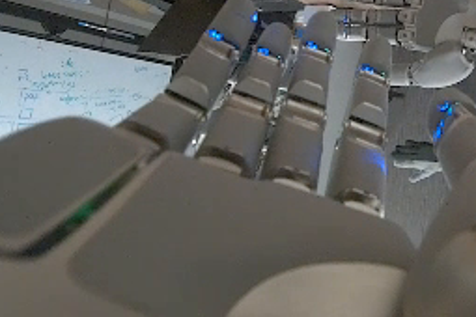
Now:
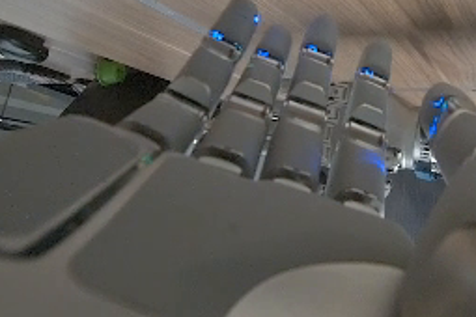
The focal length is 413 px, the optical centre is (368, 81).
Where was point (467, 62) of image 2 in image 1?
out of view
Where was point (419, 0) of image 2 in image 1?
out of view
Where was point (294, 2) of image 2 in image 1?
out of view
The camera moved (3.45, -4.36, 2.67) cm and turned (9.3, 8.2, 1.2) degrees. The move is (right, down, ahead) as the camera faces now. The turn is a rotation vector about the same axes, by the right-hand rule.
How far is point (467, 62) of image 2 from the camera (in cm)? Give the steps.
Match in image 1: out of view, so can't triangulate
Depth by eye ~ 51.7 cm
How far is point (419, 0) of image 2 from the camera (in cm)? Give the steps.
Match in image 1: out of view, so can't triangulate
Depth by eye ~ 37.2 cm
